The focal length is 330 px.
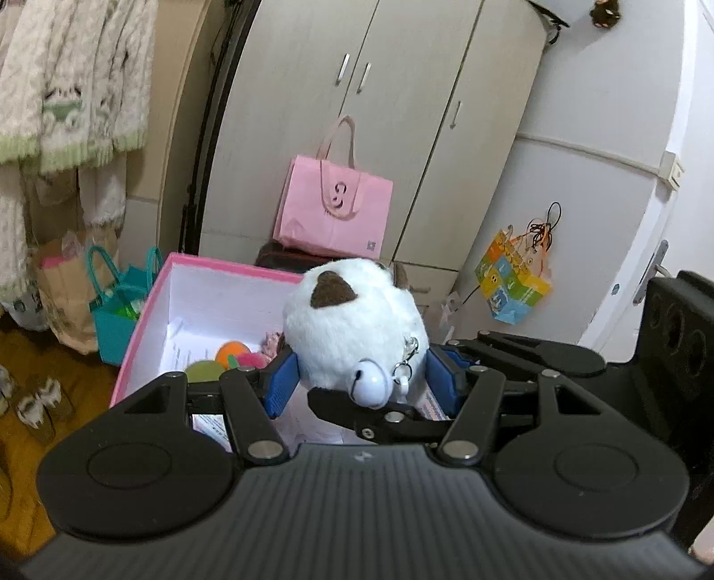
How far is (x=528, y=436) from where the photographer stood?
0.187 ft

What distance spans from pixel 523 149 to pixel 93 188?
1.545 meters

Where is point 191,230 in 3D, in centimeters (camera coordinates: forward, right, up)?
(107.0, -60.1, 16.0)

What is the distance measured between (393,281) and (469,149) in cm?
111.8

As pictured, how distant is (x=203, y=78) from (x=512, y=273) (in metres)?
1.231

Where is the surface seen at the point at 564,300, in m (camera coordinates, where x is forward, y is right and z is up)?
(0.874, 0.617, -0.074)

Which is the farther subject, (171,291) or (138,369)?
(171,291)

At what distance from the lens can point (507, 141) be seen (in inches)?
44.75

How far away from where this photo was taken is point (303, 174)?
2.997ft

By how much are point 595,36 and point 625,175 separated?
1.982ft

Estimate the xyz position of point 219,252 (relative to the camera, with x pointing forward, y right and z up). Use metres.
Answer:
(1.020, -0.462, 0.075)

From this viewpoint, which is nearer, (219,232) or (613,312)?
(613,312)

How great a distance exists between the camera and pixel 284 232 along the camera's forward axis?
2.965 feet

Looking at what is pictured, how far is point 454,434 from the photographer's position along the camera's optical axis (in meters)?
0.066

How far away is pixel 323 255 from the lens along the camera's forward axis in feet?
3.243

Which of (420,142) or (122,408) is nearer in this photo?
(122,408)

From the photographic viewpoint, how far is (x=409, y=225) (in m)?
1.194

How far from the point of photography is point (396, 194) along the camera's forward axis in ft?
3.659

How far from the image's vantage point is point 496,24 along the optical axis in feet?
2.868

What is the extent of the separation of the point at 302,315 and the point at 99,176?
1.045 m

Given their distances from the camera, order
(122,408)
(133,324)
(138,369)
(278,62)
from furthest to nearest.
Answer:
(278,62) > (133,324) > (138,369) > (122,408)

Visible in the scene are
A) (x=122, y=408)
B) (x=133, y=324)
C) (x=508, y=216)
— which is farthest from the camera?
(x=508, y=216)

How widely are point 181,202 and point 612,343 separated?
1.590 metres
